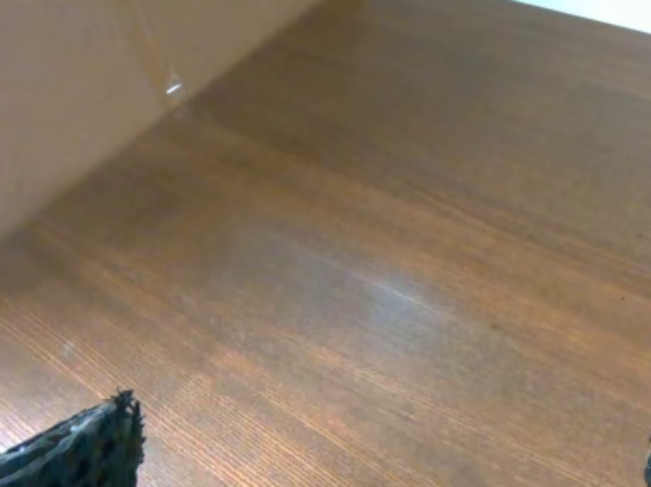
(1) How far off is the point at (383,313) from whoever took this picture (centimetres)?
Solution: 44.5 centimetres
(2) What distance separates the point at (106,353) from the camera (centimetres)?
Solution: 45.8 centimetres
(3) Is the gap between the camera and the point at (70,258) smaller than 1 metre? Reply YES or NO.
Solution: YES
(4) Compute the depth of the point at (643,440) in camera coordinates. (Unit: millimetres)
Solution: 349 millimetres
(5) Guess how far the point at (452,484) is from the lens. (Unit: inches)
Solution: 13.9 inches
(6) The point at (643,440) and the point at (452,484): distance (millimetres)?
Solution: 135 millimetres
